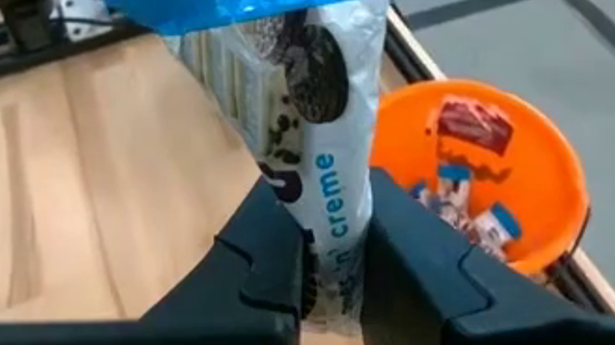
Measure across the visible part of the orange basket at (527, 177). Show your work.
True size: about 16.7 cm
Opposite edges: (392, 92), (581, 231)
Size in the image = sqrt((581 - 392)^2 + (231 - 92)^2) = 235 px
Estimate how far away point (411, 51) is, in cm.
68.2
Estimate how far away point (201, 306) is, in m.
0.060
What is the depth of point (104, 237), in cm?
56.1
